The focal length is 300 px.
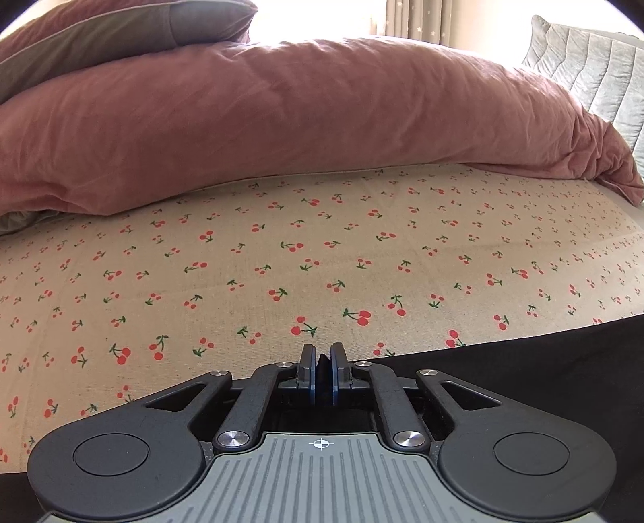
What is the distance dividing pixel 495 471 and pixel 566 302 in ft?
0.78

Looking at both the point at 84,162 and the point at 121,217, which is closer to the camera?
the point at 84,162

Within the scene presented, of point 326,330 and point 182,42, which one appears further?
point 182,42

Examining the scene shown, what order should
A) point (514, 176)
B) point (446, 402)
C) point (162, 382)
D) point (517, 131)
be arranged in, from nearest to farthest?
point (446, 402), point (162, 382), point (517, 131), point (514, 176)

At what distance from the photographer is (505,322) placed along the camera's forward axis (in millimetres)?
187

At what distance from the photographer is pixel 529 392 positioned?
0.449 feet

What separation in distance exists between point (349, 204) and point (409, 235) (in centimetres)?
7.4

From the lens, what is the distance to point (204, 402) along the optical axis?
7.5 centimetres

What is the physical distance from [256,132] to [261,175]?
0.176ft

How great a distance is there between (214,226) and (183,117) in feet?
0.37

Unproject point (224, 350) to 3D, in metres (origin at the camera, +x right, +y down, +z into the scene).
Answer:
(-0.058, 0.042, 0.168)

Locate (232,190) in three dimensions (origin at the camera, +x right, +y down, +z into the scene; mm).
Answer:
(-102, -101, 319)

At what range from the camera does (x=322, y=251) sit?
238 mm

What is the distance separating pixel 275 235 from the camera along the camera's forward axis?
0.826 feet

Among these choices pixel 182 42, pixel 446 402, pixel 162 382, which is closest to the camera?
pixel 446 402

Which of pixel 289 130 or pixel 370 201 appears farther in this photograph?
pixel 370 201

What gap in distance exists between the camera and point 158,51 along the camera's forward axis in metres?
0.26

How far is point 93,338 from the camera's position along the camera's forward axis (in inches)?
6.38

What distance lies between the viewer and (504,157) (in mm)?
394

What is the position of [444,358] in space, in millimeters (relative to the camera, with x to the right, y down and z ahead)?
(66, 43, 150)

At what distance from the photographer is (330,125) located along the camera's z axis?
280mm

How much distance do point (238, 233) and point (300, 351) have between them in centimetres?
12.9

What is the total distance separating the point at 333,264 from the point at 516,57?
6.478ft
